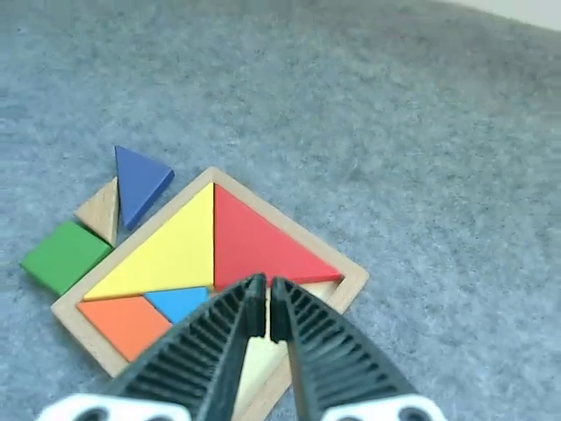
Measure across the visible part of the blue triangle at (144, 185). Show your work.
Actual size ~ 2.9 cm
Edges: (119, 188), (168, 183)
Size in pixels = sqrt((168 - 119)**2 + (188 - 183)**2) = 49 px
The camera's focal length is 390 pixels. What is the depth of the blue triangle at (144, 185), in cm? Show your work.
Depth = focal length * actual size / size in pixels = 390 * 2.9 / 49 = 23.1 cm
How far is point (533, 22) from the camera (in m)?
0.342
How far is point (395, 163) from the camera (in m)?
0.262
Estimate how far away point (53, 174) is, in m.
0.259
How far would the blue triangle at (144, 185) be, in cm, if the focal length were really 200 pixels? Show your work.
Depth = focal length * actual size / size in pixels = 200 * 2.9 / 49 = 11.8 cm
